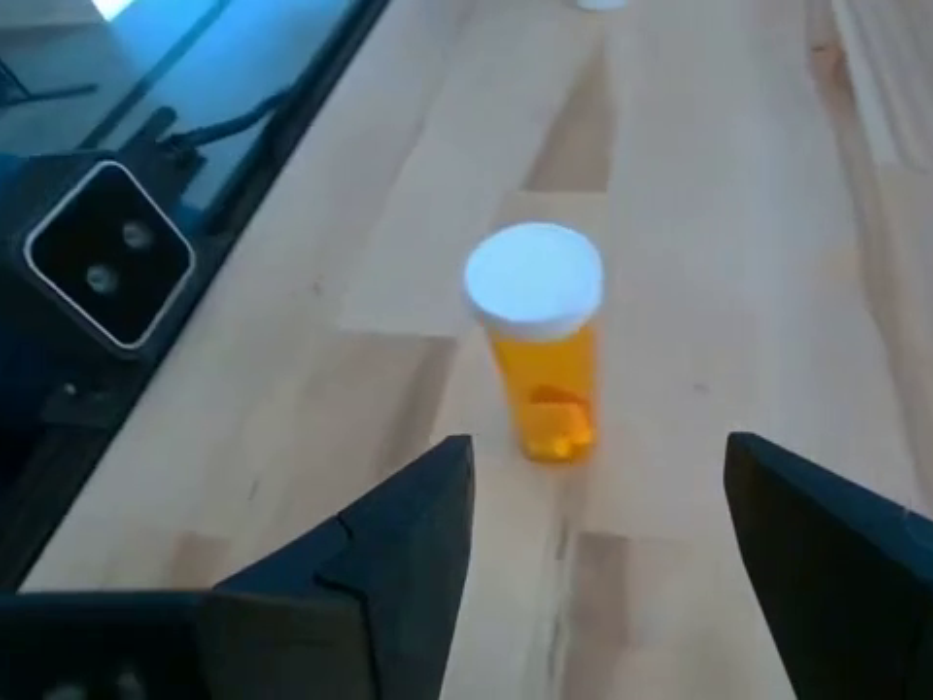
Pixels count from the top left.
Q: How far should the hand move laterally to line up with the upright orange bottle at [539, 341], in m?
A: left: 0.013 metres
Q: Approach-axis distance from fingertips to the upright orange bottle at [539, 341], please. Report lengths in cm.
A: 1.8 centimetres
